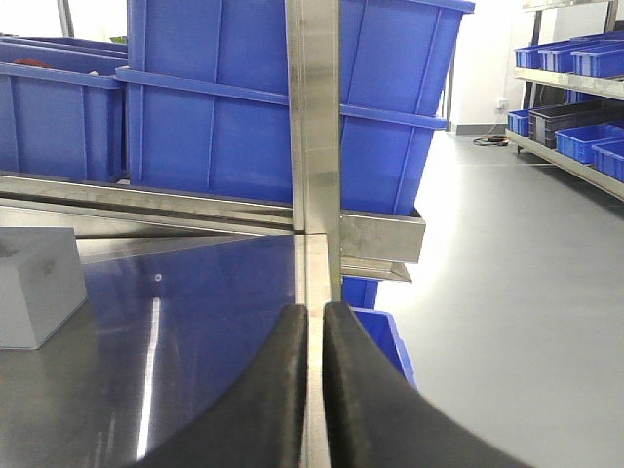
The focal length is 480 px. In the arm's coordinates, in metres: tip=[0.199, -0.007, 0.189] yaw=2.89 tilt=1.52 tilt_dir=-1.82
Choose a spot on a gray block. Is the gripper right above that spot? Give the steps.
Gray block: pixel (42, 280)
Spot straight below the gripper: below the picture
Error right in the picture ≈ -0.238 m
Error up in the picture ≈ 0.278 m
Picture right, in the arm's axes = (cos(yaw), sin(yaw)) = (cos(2.89), sin(2.89)) = (-0.969, 0.249)
Picture up, in the arm's axes = (-sin(yaw), cos(yaw)) = (-0.249, -0.969)
Move = error right × picture right + error up × picture up = -0.238 × (-0.969, 0.249) + 0.278 × (-0.249, -0.969) = (0.161, -0.329) m
Target = tip + move = (0.199, -0.007) + (0.161, -0.329) = (0.360, -0.336) m
Length of the move = √(0.161² + (-0.329)²) = 0.366 m
Lined up (within 0.02 m)? 0.366 ≥ 0.02, so no
